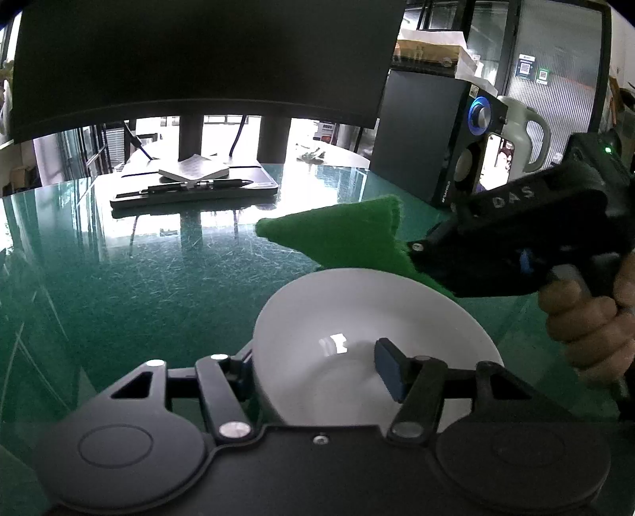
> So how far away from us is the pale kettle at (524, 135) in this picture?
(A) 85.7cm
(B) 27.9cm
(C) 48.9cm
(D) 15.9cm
C
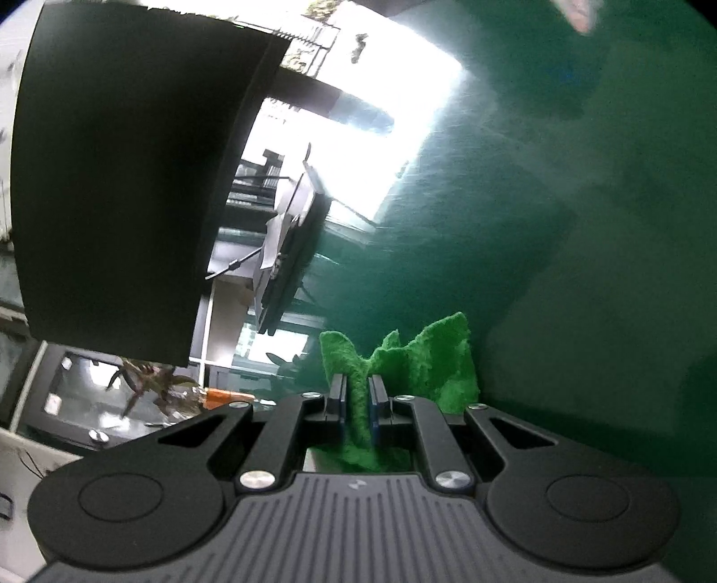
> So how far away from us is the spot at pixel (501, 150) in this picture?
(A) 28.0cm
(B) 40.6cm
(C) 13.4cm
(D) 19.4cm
C
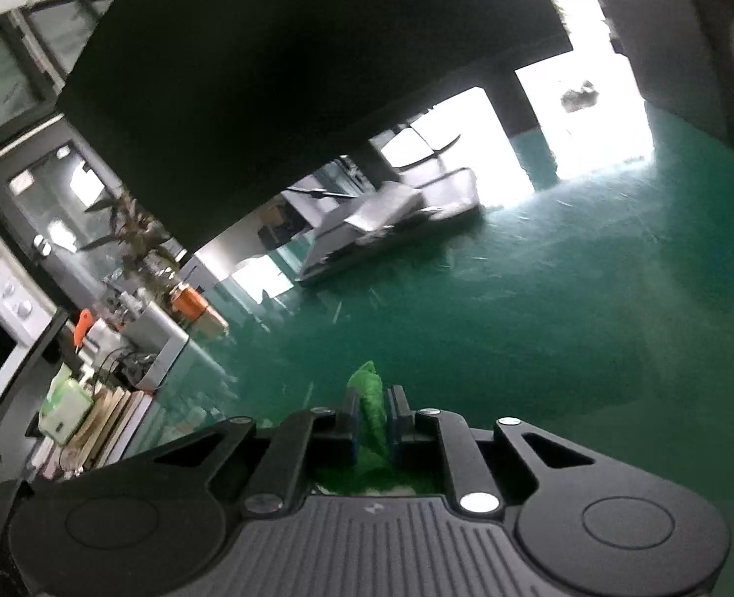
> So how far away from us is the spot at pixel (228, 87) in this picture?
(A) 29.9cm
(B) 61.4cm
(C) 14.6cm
A
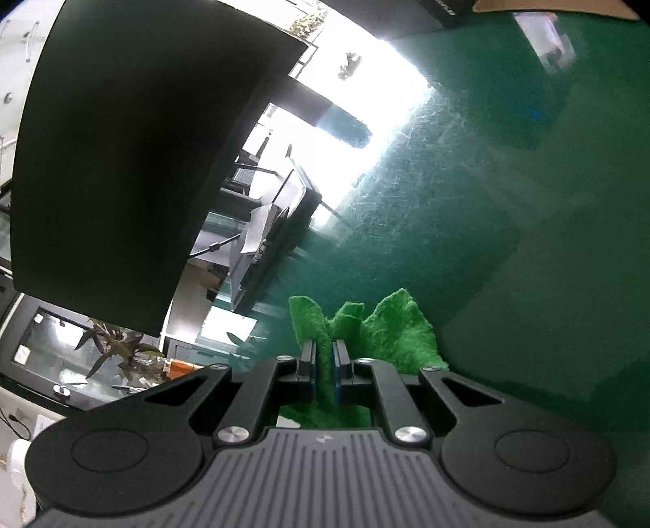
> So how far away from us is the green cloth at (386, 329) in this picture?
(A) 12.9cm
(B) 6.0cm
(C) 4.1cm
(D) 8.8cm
A
